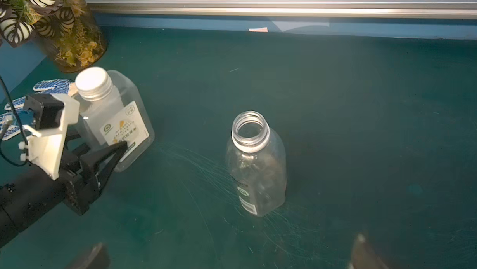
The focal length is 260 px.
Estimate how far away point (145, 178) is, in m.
0.455
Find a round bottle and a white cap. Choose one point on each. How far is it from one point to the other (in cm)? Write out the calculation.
Round bottle: pixel (257, 164), depth: about 28.5 cm
White cap: pixel (93, 82), depth: about 33.9 cm
Difference across the image: about 22.5 cm
Depth difference = 33.9 - 28.5 = 5.4 cm
Total distance = sqrt(difference across the image^2 + depth difference^2) = sqrt(22.5^2 + 5.4^2) = 23.1 cm
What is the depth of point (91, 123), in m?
0.343
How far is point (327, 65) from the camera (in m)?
0.536
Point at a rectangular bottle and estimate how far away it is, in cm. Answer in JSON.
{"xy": [132, 128], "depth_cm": 40.1}
